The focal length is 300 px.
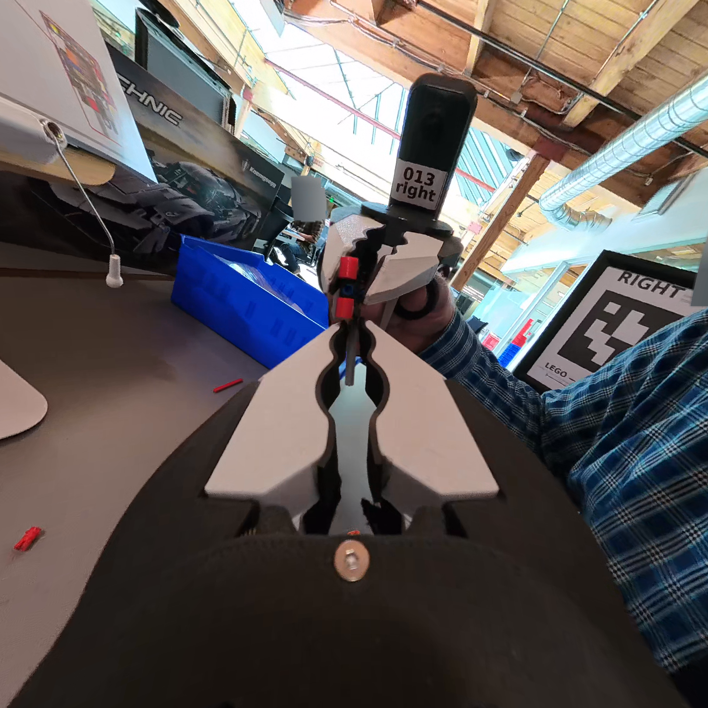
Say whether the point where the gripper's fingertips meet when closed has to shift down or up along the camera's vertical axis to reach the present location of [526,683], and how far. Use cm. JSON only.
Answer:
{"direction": "down", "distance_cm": 5.7}

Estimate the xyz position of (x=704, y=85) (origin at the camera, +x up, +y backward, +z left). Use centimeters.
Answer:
(153.3, -169.5, -200.0)

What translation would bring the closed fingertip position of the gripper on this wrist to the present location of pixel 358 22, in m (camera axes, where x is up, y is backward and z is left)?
(3.861, -3.320, -0.058)

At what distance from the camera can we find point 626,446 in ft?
0.811

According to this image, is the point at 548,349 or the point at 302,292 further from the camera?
the point at 548,349

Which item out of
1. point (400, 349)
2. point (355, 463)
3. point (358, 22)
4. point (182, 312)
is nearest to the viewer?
point (400, 349)

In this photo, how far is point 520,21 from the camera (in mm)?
2781

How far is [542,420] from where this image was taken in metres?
0.350

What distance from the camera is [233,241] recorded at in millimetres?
596

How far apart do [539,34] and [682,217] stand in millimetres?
2152

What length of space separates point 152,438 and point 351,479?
0.193 metres

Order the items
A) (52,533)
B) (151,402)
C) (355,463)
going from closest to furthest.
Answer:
(52,533), (151,402), (355,463)

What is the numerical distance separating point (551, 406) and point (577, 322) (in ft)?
1.214

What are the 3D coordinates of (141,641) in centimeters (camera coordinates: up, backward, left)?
(-4.0, -4.1, 2.9)

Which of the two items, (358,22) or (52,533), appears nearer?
(52,533)

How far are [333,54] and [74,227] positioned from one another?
5808mm

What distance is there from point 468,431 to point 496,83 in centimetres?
475.1

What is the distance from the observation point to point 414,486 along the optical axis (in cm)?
6.5

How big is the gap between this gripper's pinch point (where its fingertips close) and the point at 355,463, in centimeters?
24.6

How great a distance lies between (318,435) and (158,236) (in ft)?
1.840

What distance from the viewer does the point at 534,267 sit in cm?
487.9

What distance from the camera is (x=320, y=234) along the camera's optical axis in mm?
4038

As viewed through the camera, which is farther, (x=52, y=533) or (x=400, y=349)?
(x=52, y=533)

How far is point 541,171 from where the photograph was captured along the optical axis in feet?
11.308

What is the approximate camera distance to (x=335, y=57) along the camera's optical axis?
443.8 centimetres

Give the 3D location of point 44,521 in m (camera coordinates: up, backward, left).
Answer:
(-0.092, -0.163, 0.170)

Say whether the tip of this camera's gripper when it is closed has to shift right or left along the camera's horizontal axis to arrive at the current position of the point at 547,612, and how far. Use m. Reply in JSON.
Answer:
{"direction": "right", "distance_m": 0.028}
